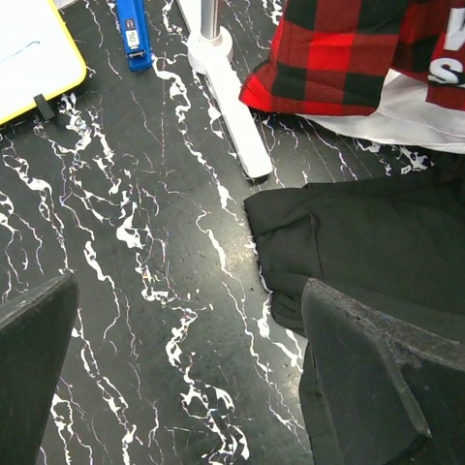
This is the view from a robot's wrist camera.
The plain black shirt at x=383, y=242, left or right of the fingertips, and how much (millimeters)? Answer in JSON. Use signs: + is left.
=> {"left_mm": -198}
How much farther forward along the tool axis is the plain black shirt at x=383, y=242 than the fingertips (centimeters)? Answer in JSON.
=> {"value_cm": 16}
